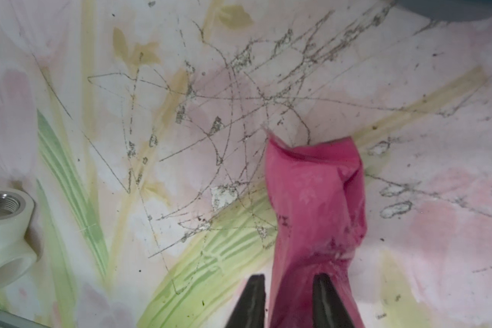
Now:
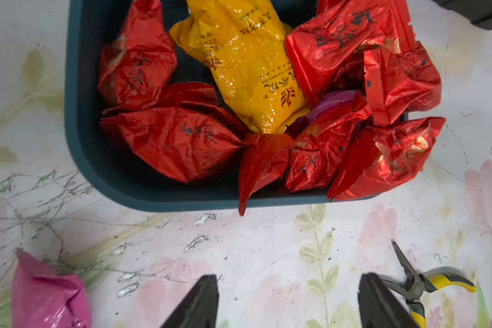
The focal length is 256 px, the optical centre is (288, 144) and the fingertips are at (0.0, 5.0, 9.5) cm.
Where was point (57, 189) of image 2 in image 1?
[295, 57]
